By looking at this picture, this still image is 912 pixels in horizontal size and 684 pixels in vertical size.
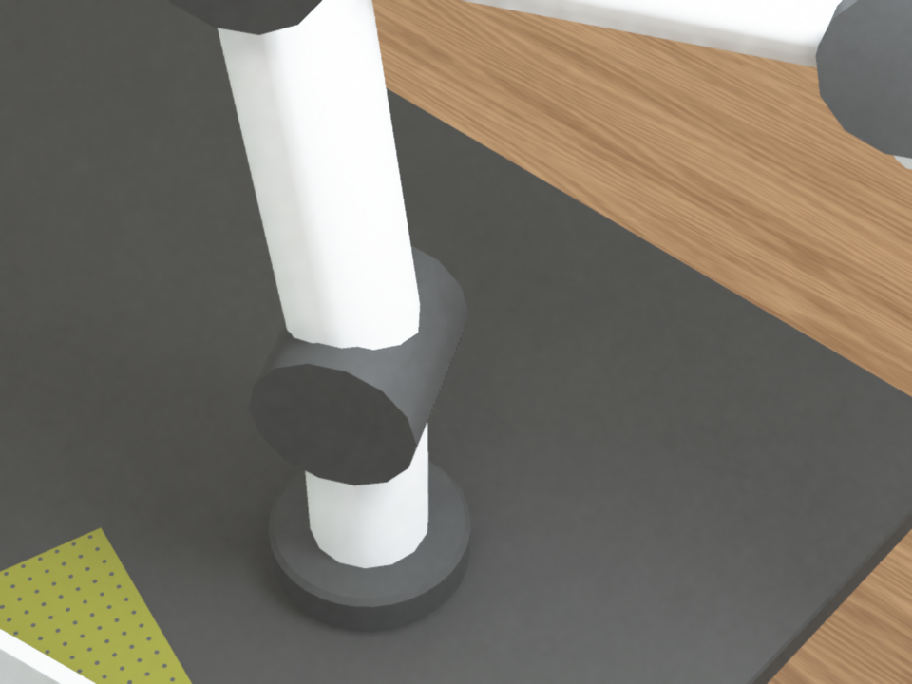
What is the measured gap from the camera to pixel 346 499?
3.715ft

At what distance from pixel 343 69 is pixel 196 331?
1.670ft

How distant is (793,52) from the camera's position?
86.1 cm

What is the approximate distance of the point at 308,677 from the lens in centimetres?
116.2

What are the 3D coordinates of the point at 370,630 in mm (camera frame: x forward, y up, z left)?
(1183, -189, 56)

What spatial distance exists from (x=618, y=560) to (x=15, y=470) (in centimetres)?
43.2

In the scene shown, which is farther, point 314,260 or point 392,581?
point 392,581

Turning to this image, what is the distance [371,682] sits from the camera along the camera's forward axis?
1160mm

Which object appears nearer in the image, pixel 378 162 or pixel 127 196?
pixel 378 162

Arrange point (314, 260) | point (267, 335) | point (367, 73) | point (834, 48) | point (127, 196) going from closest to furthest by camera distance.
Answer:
point (834, 48), point (367, 73), point (314, 260), point (267, 335), point (127, 196)

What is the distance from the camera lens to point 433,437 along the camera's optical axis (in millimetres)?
1305

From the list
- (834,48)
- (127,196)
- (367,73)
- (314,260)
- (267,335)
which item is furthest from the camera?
(127,196)

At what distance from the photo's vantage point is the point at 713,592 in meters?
1.210

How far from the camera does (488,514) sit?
1256 mm

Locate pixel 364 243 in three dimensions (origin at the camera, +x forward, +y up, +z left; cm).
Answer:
(98.4, 5.4, 5.0)

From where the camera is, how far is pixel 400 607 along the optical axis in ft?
3.840

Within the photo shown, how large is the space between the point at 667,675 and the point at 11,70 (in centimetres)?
82.5

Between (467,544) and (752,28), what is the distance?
46.9 cm

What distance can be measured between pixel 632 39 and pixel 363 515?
6.522 feet

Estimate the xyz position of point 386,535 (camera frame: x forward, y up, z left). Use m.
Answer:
(1.159, -0.124, 0.045)

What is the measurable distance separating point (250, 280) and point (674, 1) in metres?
0.641

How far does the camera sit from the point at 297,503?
121.7 cm
